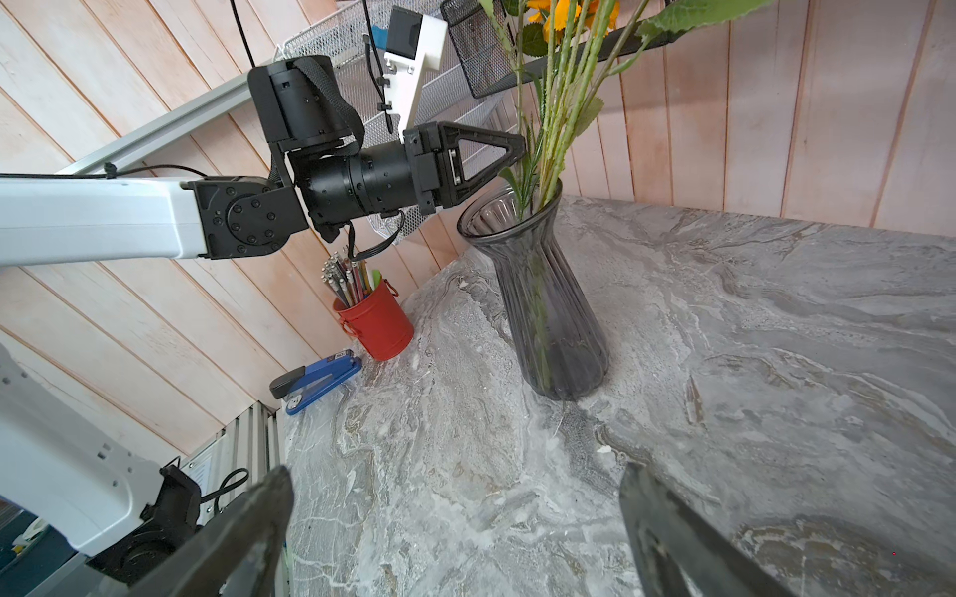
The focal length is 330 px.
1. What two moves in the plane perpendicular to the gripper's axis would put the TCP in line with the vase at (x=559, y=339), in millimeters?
97mm right, 96mm down
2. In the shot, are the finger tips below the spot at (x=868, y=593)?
no
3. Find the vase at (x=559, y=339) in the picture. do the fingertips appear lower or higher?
lower
